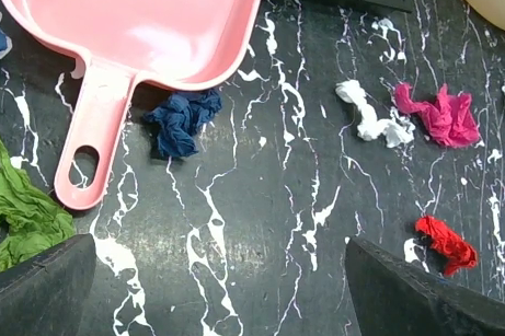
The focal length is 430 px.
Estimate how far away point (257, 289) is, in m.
0.261
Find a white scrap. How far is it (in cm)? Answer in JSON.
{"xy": [372, 113], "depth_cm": 31.3}
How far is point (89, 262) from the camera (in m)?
0.146
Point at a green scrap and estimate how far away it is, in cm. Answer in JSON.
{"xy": [16, 211], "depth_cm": 21.0}
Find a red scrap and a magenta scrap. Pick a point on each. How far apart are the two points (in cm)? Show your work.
Red scrap: at (447, 243), depth ≈ 31.6 cm
Magenta scrap: at (442, 113), depth ≈ 33.9 cm
Difference in the image plane ≈ 10.1 cm
Depth difference = 33.9 - 31.6 = 2.3 cm
Straight-line distance = √(difference in the image plane² + depth difference²) = √(10.1² + 2.3²) = 10.4 cm
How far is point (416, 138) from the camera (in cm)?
34.5
